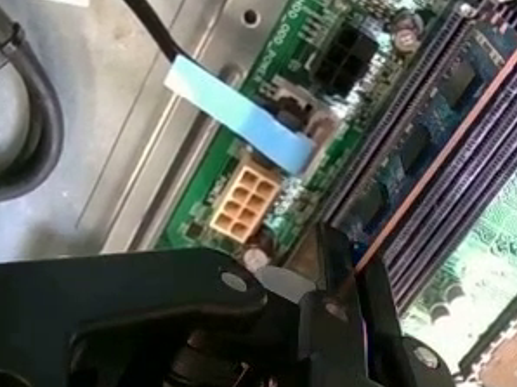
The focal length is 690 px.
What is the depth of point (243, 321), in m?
0.107
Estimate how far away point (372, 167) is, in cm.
16.9
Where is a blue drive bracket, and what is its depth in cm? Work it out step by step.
Position in the image: (287, 148)
Endpoints: (170, 71), (307, 161)
Span in the image = √((307 − 170)² + (161 − 71)²) = 164 px
Real span ≈ 3.6 cm
Distance from the camera = focal length × real span ÷ span in the image = 690 × 3.6 ÷ 164 = 15.1 cm
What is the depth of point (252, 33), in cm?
16.7
